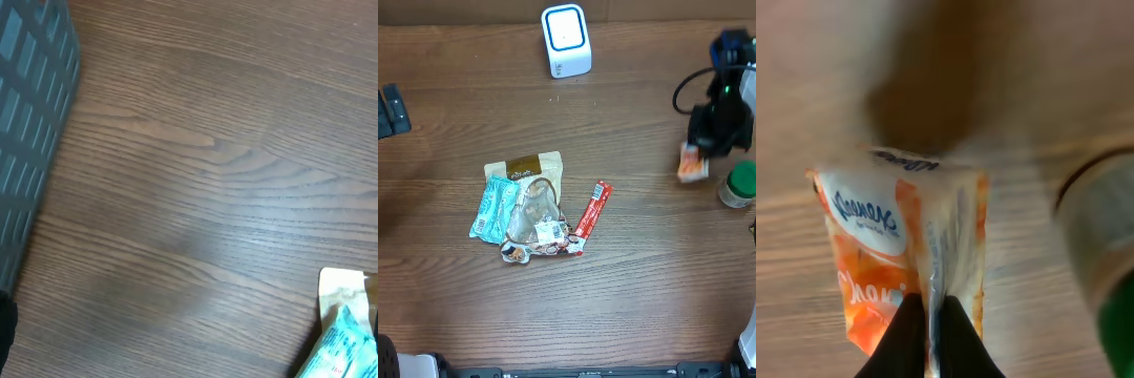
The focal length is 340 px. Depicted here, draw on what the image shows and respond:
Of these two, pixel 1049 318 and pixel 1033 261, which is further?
pixel 1049 318

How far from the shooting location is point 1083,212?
0.14 metres

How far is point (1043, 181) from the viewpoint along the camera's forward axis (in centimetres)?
16.0

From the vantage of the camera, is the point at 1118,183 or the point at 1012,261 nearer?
the point at 1118,183

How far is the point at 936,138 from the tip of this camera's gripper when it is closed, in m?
0.08

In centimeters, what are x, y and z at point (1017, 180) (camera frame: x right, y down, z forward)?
(3.4, -0.4, 16.0)

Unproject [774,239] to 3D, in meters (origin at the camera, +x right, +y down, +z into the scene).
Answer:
(-0.093, 0.027, 0.183)

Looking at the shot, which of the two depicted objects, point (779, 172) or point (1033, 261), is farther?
point (1033, 261)

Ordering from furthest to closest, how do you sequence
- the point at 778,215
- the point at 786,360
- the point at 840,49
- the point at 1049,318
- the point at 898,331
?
the point at 786,360 > the point at 1049,318 > the point at 778,215 > the point at 840,49 > the point at 898,331

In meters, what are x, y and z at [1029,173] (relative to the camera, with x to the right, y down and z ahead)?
(0.039, -0.007, 0.158)

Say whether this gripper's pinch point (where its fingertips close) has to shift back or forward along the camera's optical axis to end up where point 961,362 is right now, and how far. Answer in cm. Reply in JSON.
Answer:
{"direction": "back", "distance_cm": 3.6}

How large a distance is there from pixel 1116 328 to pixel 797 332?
0.20 m

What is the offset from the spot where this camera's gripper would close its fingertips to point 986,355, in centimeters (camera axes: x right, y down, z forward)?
(1.0, -0.4, -3.3)

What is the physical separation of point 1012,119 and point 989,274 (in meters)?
0.09

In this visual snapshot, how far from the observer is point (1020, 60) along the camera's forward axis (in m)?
0.13

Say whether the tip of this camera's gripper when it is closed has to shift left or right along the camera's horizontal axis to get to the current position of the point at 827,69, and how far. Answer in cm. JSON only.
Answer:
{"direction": "left", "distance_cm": 4.4}

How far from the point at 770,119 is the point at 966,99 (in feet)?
0.28

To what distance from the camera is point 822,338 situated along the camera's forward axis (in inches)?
9.15

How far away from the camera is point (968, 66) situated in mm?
132

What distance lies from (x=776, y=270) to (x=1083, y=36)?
19.5 centimetres

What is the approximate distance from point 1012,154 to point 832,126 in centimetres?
8.0

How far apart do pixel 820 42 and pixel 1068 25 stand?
3.63 inches

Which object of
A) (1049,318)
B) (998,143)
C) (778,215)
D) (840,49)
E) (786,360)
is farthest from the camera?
(786,360)

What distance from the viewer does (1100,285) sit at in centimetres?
11.7

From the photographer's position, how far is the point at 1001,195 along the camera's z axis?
16.5 centimetres

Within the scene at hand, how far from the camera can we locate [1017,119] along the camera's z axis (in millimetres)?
143

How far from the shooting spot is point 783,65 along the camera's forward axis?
133 mm
